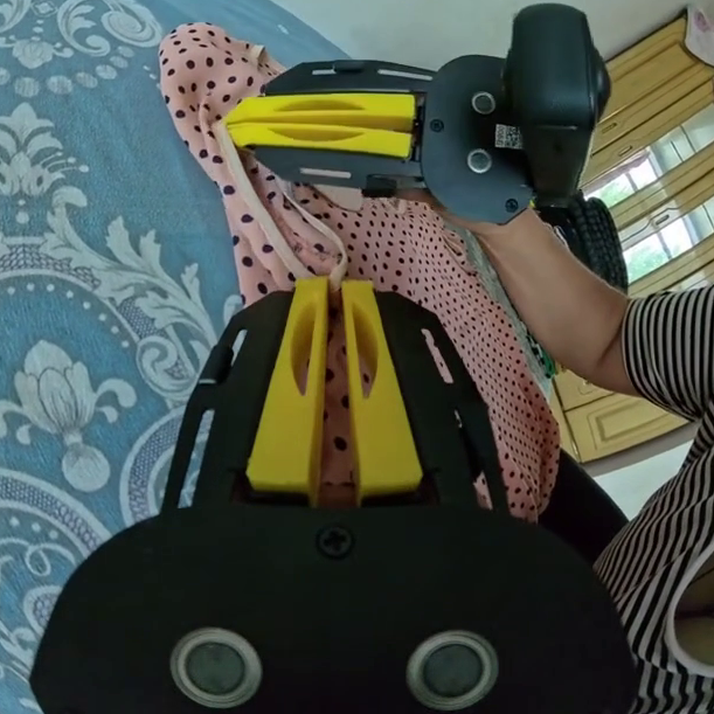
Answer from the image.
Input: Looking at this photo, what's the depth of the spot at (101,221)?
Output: approx. 16.4 centimetres
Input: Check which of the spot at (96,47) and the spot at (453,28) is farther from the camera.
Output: the spot at (453,28)
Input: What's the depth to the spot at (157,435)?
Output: approx. 16.8 centimetres
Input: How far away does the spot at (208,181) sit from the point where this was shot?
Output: approx. 24.2 centimetres
